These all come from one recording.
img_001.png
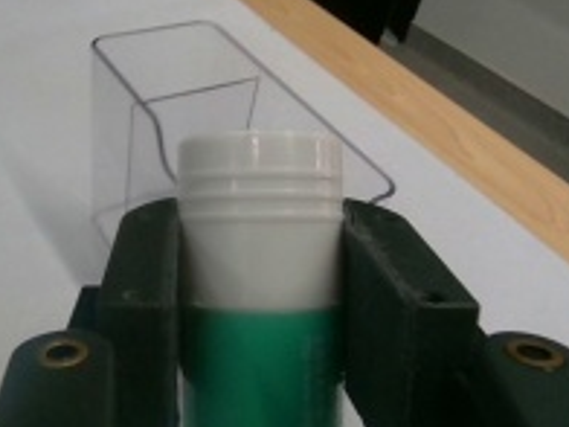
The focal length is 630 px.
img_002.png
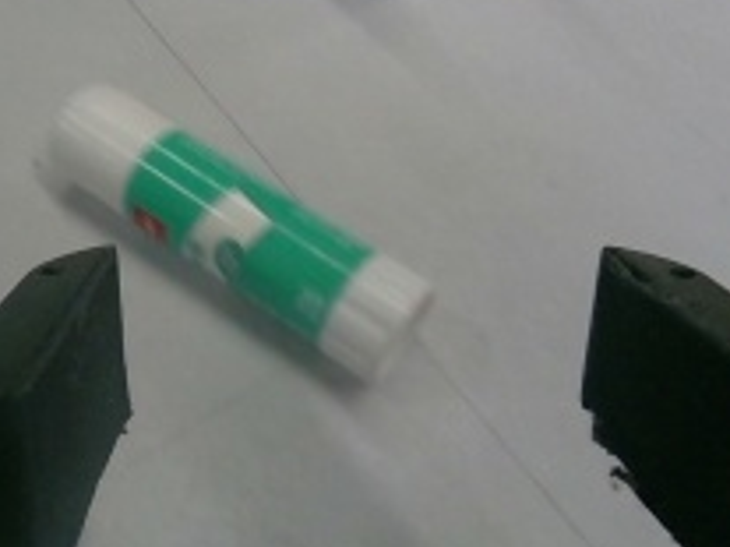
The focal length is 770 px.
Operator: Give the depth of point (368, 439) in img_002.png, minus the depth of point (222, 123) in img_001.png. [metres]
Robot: -0.115 m
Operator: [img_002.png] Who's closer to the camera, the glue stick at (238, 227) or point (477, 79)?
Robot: the glue stick at (238, 227)
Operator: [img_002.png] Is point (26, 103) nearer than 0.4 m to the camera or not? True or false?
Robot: true
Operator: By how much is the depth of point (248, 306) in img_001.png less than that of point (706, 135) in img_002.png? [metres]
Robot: 0.140 m
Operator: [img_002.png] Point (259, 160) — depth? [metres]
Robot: 0.205 m
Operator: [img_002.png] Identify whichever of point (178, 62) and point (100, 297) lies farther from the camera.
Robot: point (178, 62)
